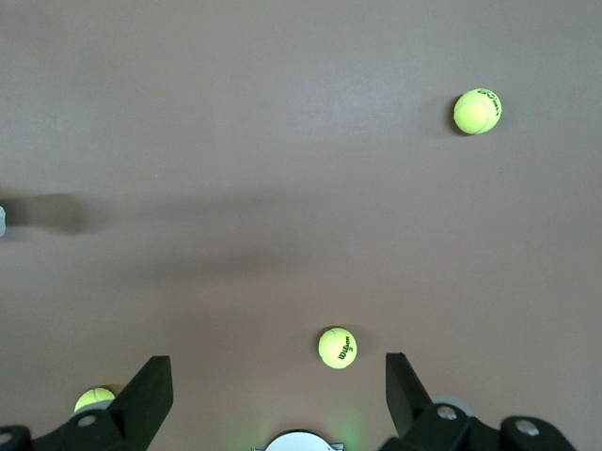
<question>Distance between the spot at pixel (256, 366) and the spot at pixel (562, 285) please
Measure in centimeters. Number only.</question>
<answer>57.9</answer>
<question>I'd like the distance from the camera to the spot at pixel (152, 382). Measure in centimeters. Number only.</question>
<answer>13.1</answer>
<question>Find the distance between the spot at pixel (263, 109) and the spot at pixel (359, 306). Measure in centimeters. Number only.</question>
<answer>37.7</answer>
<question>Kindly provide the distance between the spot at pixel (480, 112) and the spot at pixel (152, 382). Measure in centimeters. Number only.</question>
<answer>54.8</answer>
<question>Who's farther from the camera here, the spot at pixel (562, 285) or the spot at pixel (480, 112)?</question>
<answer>spot at pixel (562, 285)</answer>
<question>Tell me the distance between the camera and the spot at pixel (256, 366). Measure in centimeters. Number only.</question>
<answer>68.3</answer>
